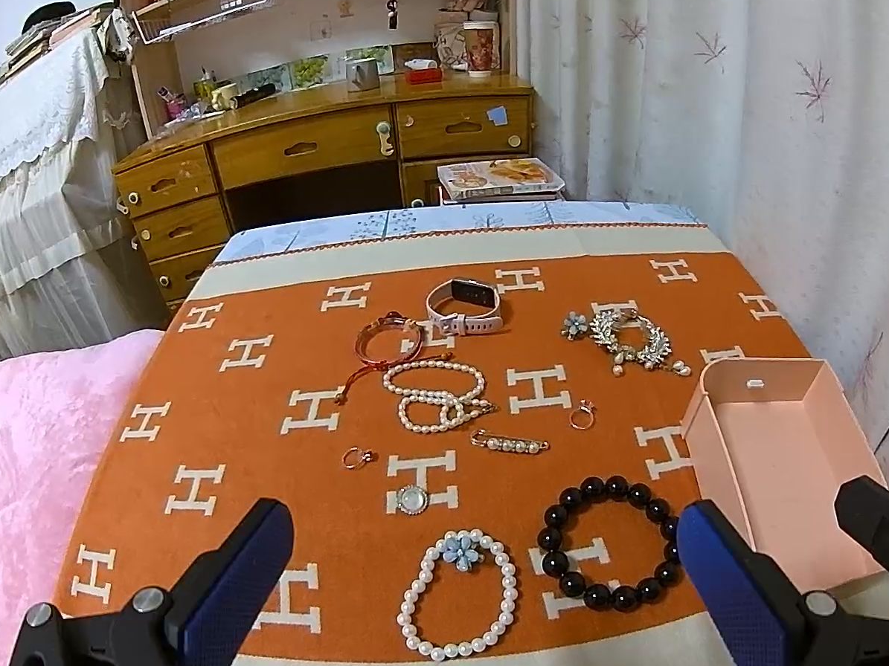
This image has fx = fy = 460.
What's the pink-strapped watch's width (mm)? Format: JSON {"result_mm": 67}
